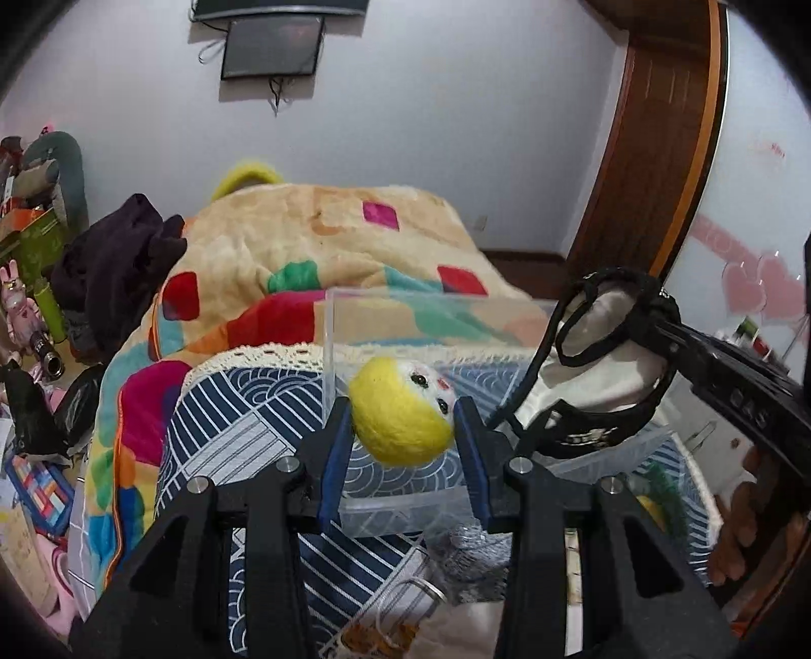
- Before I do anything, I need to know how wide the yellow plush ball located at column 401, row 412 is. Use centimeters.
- 3.7 centimeters
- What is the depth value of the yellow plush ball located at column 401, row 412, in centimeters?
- 10.8 centimeters
